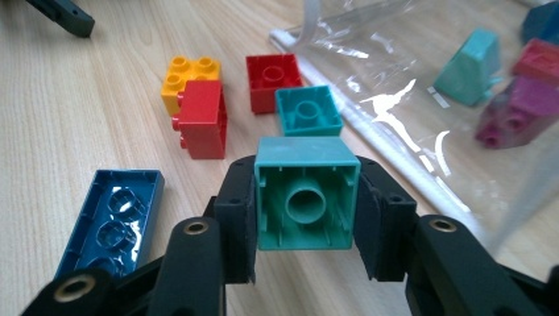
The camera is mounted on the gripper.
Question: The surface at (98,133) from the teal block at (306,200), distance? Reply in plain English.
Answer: Best guess: 0.144 m.

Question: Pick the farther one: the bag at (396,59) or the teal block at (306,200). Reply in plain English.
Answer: Farther: the bag

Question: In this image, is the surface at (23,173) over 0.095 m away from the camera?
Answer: yes

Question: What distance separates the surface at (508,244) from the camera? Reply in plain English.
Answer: Around 0.143 m.

